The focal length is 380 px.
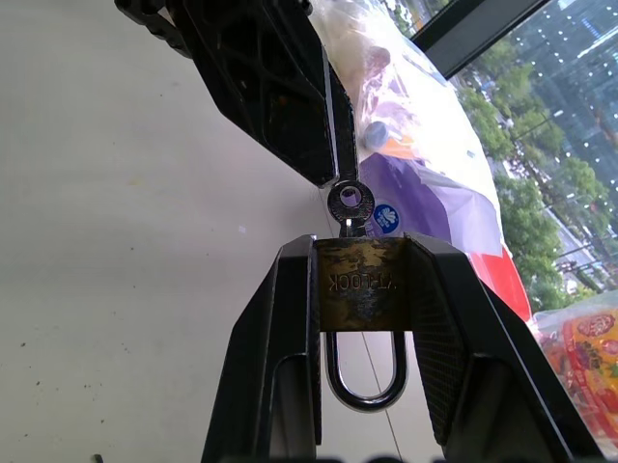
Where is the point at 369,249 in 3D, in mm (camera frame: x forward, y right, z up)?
(94, 16, -4)

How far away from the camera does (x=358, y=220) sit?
0.106 metres

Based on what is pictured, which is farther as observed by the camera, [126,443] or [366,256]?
[126,443]

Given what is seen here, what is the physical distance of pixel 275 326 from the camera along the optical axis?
65 millimetres

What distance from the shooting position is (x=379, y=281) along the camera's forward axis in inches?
3.62

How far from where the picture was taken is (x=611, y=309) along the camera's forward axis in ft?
1.027

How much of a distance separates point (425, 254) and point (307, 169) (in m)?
0.043

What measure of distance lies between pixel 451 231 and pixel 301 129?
22.4 centimetres

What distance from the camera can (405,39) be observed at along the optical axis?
407 millimetres

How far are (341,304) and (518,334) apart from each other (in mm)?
39

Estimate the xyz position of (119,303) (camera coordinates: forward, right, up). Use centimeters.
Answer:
(18.7, -9.1, -3.6)

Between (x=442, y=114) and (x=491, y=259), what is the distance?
159 mm

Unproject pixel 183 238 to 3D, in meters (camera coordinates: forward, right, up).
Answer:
(0.231, -0.073, -0.004)

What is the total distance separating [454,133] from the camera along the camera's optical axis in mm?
396

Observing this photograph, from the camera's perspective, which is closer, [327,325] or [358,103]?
[327,325]

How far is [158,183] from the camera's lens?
23.9 cm

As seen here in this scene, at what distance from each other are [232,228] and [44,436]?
0.150 m

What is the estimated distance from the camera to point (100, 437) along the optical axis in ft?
0.507

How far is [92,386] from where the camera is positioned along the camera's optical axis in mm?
162

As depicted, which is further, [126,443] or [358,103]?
[358,103]

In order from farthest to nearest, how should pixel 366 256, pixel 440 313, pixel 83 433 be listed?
pixel 83 433 > pixel 366 256 > pixel 440 313

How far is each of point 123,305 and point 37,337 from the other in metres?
0.038

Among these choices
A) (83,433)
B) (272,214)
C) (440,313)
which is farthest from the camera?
(272,214)
